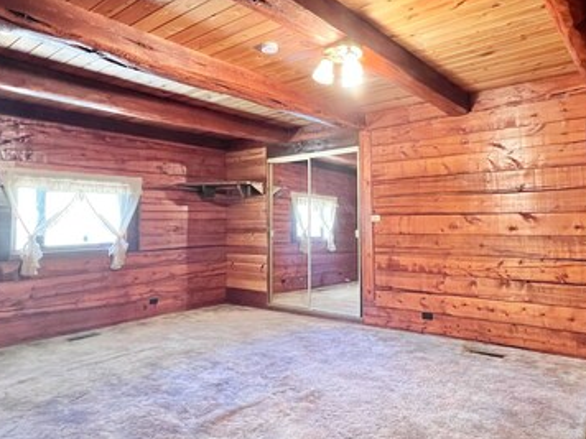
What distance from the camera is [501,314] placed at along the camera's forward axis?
370 cm

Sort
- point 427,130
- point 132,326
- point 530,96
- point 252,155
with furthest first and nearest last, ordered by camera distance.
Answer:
point 252,155
point 132,326
point 427,130
point 530,96

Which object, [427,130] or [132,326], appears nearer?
[427,130]

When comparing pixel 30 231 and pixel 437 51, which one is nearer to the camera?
pixel 437 51

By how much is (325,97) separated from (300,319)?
265 centimetres

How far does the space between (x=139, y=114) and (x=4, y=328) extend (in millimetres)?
2497

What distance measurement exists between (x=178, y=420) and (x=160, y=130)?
3.83 metres

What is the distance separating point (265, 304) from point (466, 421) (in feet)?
12.3

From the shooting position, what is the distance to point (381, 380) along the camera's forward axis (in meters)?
3.00

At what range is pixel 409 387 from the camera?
2854 millimetres

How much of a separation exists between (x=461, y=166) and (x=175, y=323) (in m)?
3.70

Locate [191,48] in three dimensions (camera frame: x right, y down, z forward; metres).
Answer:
(-0.72, -1.25, 2.94)

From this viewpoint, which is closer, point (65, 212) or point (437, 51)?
point (437, 51)

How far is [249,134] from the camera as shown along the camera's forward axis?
5113 millimetres

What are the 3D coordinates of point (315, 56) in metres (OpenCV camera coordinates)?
(0.18, -1.23, 2.99)

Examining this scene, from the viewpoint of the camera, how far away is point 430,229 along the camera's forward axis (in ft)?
13.6

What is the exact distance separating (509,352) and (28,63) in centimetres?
467

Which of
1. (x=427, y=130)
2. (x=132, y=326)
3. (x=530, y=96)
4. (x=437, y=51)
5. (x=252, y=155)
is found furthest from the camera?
(x=252, y=155)

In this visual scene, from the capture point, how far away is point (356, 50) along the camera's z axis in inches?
99.1

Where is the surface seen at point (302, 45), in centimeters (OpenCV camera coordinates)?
(7, -123, 279)

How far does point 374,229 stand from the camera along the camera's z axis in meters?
4.59

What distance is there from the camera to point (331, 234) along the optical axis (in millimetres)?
7939

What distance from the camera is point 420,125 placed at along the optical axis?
4.21 metres
